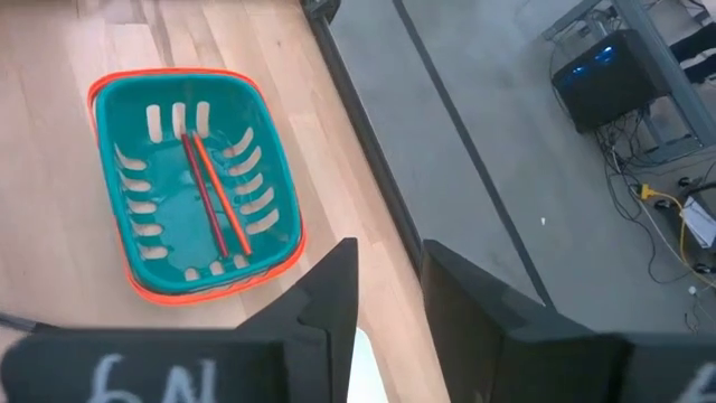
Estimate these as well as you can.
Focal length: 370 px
Input: If the left half of the photo were blacked out, could you still see the teal basket at 152,106?
(1) yes (2) no
Output: (2) no
Input: Should a stitched panorama frame go on the right or left edge to reveal more space on the side of the gripper opposite the red pencil at 185,138?
(1) right (2) left
Output: (1) right
Input: Suppose the gripper grabbed at its current spot and missed the red pencil at 185,138; from the camera's view, was the miss to the right or left of the red pencil at 185,138?
(1) right (2) left
Output: (1) right
